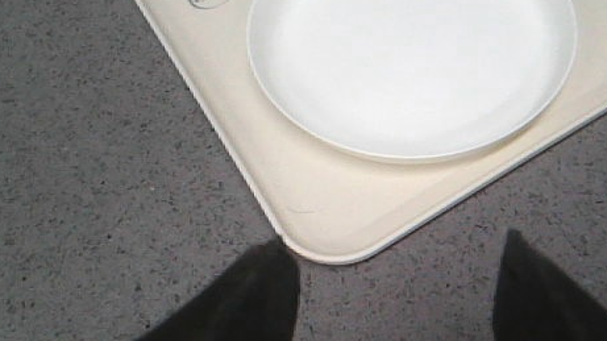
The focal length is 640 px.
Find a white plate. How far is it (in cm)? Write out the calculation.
Location: (412, 34)
Endpoints: (248, 37), (576, 37)
Size in pixels = 576 - 248 = 328 px
True size ≈ 18.1 cm
Distance from the camera = focal length × true size / size in pixels = 640 × 18.1 / 328 = 35.3 cm
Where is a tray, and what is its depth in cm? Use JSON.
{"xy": [339, 206], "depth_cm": 31.9}
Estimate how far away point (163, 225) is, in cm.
31.8
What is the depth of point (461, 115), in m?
0.345
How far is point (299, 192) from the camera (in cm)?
32.4
